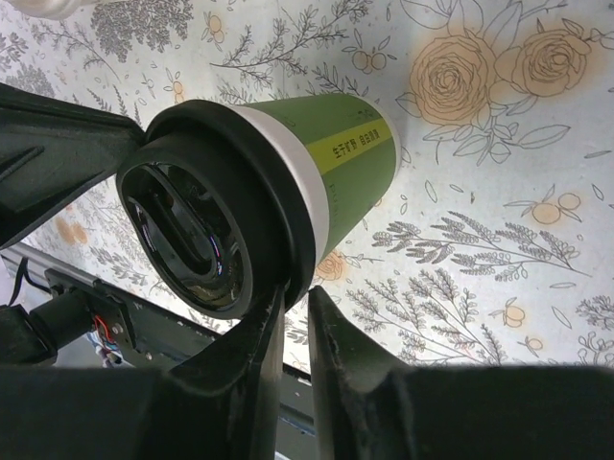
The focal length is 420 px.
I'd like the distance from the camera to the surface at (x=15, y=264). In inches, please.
27.5 inches.
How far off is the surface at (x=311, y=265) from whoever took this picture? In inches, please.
5.8 inches.
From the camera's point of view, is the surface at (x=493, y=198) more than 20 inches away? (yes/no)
No.
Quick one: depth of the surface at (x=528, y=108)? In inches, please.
7.3 inches.
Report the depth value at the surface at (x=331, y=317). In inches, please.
4.2 inches.
